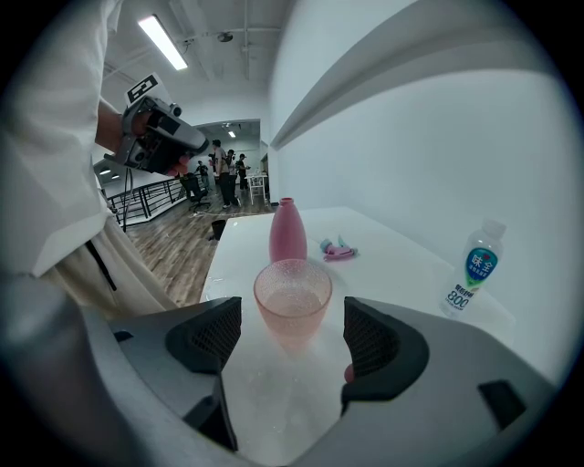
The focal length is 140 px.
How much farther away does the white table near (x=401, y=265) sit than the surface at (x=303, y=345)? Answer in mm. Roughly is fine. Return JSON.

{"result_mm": 122}

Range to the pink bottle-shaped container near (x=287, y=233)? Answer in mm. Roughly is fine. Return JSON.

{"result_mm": 253}

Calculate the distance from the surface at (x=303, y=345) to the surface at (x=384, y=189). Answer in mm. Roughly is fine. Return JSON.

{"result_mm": 610}

